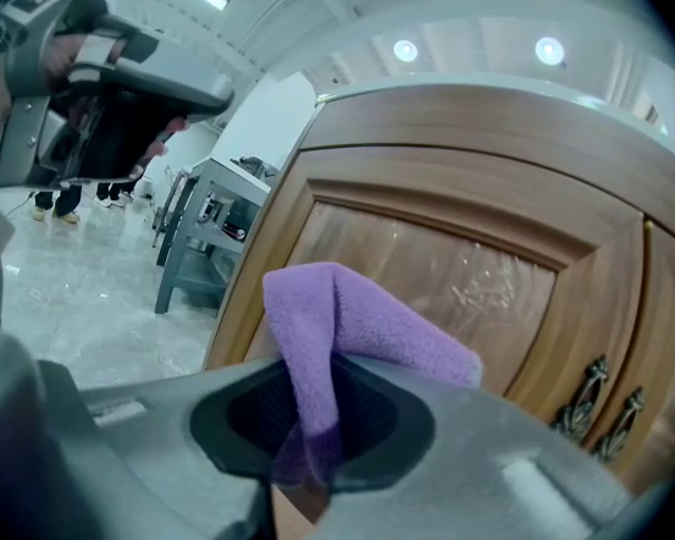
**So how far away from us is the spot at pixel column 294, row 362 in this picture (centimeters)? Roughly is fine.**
8cm or so.

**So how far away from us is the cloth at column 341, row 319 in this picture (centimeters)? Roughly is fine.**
9cm or so.

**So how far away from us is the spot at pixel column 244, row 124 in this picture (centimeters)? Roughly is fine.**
205cm or so.

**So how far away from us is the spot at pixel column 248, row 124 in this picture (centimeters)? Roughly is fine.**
210cm or so.

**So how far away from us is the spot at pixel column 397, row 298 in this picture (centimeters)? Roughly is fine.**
10cm or so.

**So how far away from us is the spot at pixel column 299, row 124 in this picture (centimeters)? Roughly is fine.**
307cm or so.

